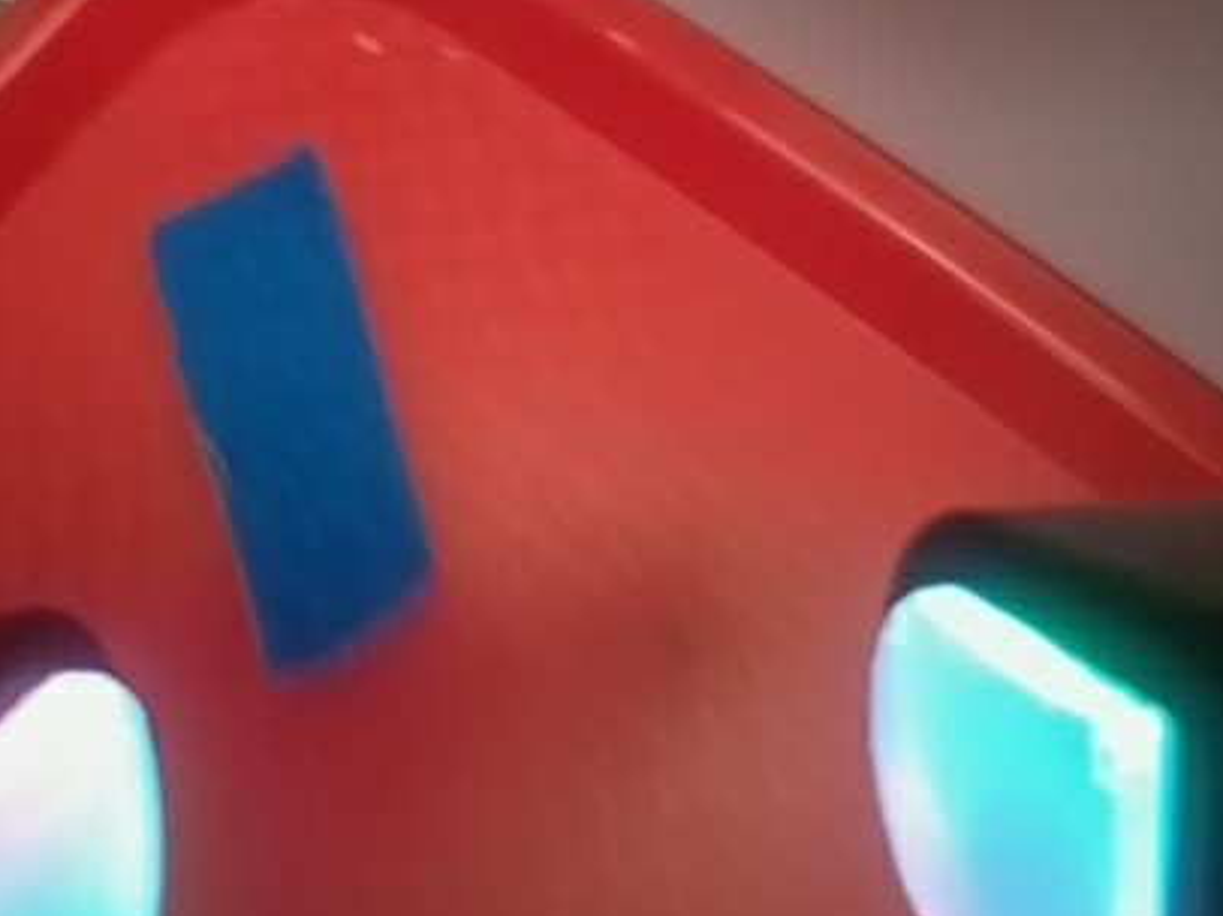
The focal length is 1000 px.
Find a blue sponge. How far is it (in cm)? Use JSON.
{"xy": [251, 269], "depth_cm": 14.1}
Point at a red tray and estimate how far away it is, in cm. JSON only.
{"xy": [700, 351], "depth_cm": 15.9}
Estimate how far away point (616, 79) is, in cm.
16.2
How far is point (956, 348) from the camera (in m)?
0.15
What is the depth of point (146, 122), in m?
0.17
